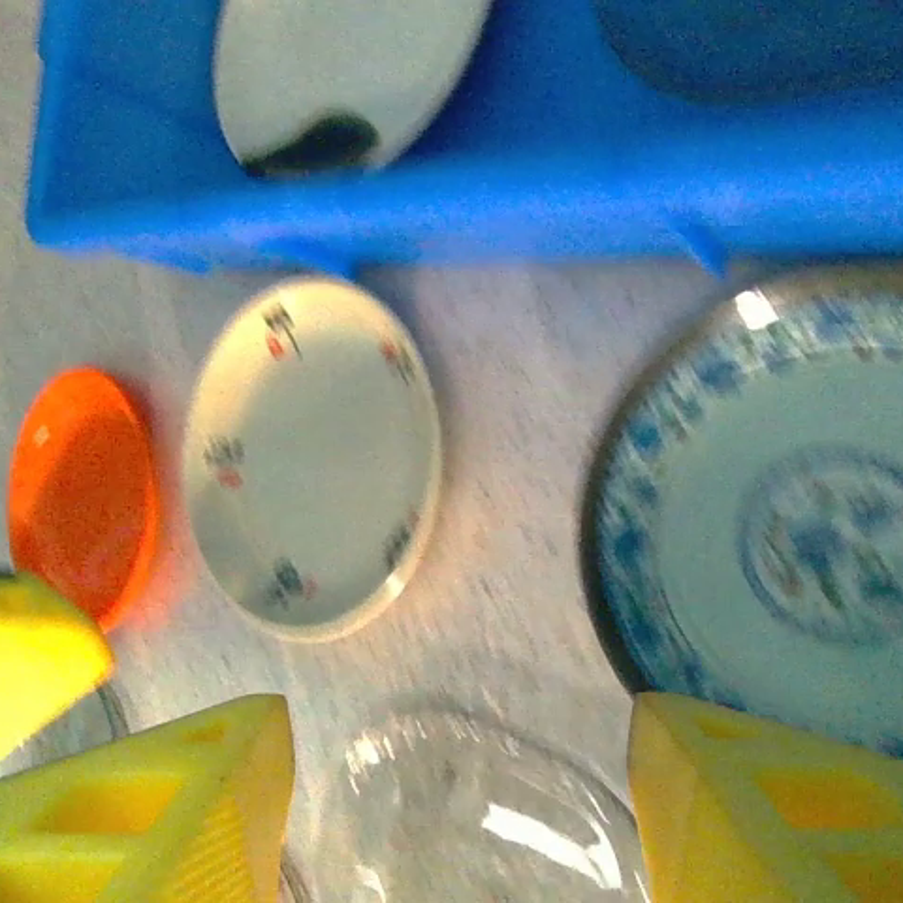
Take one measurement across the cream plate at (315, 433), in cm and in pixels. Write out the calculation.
Physical span ≈ 15.1 cm
Opposite edges: (312, 279), (312, 640)
Apparent span = 640 - 279 = 361 px
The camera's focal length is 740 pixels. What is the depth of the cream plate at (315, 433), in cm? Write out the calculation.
Distance from the camera = focal length × physical span / apparent span = 740 × 15.1 / 361 = 31.0 cm
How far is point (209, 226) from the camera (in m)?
0.225
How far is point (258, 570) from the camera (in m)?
0.337
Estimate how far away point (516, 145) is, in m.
0.273
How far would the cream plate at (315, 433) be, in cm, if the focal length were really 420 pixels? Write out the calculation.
Distance from the camera = focal length × physical span / apparent span = 420 × 15.1 / 361 = 17.6 cm
